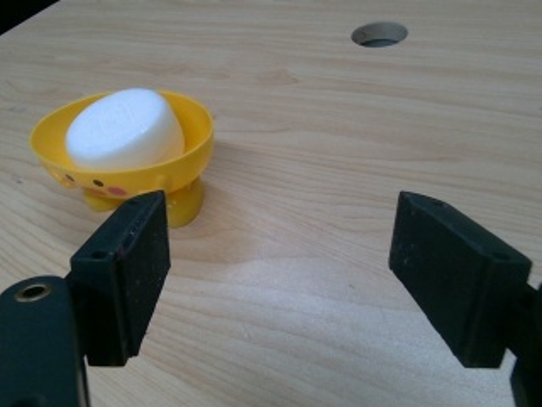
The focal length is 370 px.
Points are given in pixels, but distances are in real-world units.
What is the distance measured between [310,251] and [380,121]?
4.67 inches

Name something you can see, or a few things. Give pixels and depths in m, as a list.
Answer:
- yellow soap dish (146, 173): 0.185 m

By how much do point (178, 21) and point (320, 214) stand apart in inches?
14.00

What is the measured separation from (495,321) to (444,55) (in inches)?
11.54

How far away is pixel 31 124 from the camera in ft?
1.130

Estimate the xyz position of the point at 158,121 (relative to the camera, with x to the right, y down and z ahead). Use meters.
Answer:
(-0.062, -0.045, 0.199)

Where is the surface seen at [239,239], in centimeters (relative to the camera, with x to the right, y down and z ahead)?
(-1.9, 2.1, 21.5)

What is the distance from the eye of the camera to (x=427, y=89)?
0.281 m

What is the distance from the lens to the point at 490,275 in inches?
2.72

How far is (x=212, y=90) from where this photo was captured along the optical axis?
0.329 metres

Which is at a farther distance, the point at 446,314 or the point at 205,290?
the point at 205,290

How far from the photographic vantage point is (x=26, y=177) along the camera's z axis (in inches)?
11.41

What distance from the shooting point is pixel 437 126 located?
0.828 feet

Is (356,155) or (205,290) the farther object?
(356,155)

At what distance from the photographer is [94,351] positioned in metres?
0.068

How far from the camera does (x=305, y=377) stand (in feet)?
0.531

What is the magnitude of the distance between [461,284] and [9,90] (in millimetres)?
492

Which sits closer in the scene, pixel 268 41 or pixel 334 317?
pixel 334 317
